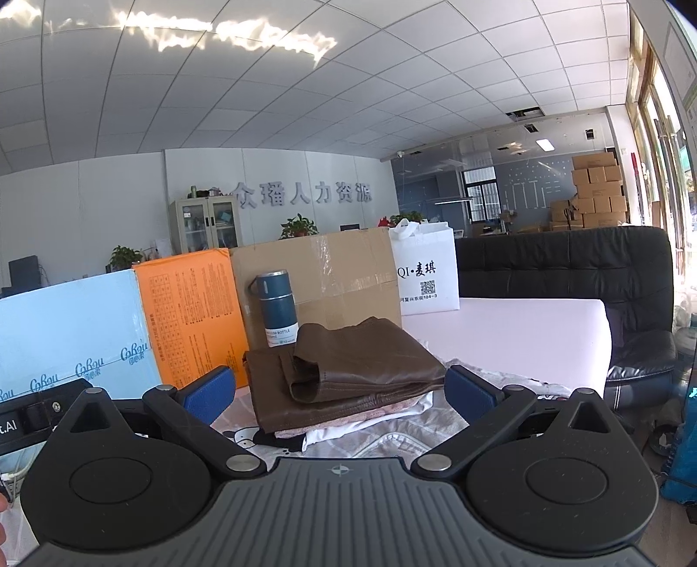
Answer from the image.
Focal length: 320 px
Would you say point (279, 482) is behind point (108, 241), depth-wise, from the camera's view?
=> No.
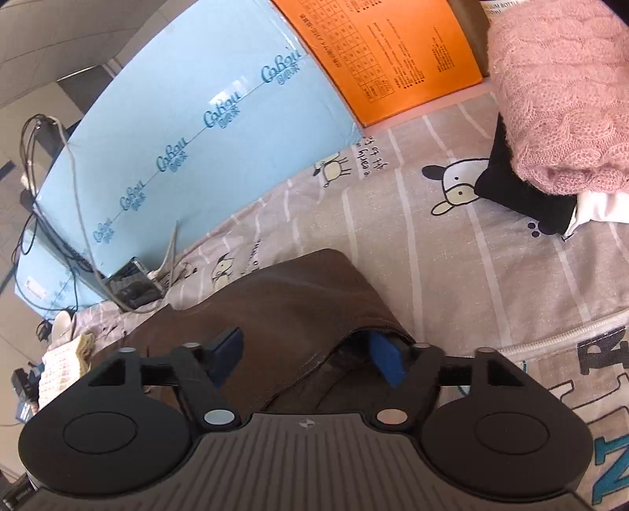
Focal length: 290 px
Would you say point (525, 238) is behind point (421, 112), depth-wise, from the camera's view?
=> No.
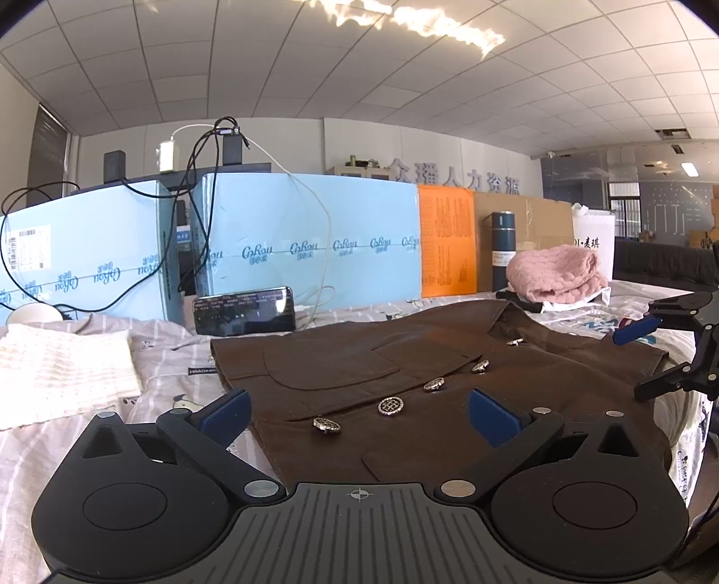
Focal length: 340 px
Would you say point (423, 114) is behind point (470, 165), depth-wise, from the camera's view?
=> No.
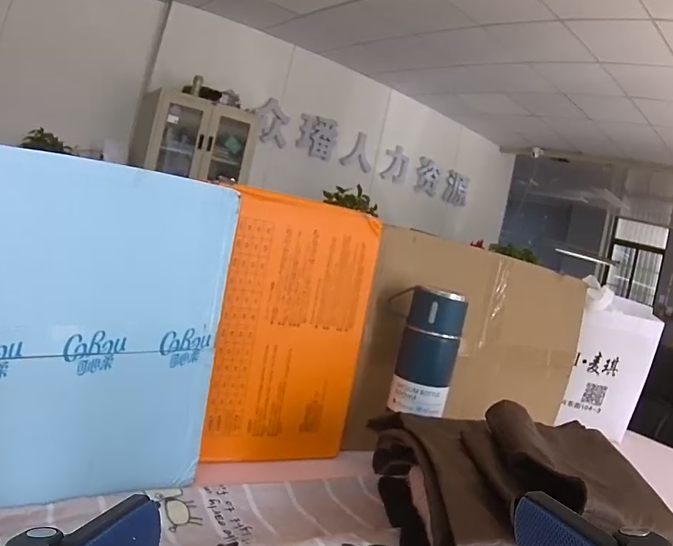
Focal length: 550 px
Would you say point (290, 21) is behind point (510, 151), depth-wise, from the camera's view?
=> No.
